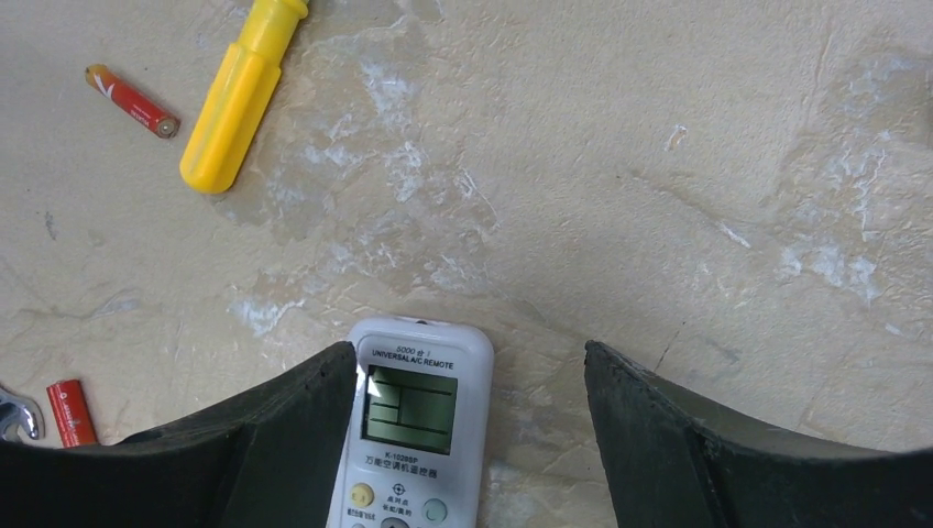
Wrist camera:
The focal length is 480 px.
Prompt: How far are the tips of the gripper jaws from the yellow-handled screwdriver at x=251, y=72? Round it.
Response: about 5 inches

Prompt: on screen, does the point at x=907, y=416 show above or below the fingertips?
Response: below

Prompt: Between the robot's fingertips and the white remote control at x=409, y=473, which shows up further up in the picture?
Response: the robot's fingertips

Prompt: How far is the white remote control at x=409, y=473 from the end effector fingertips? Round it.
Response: about 2 inches

